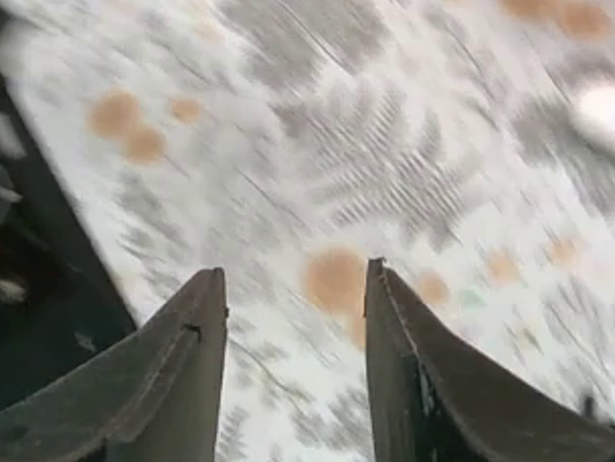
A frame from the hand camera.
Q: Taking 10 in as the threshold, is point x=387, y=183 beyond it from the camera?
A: Yes
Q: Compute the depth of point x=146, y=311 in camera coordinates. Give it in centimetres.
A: 50.0
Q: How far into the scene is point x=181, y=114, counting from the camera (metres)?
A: 0.561
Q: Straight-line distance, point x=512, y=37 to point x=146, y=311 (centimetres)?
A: 29.9
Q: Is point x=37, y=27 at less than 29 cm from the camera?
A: No
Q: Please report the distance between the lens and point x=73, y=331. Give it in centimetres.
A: 50.6
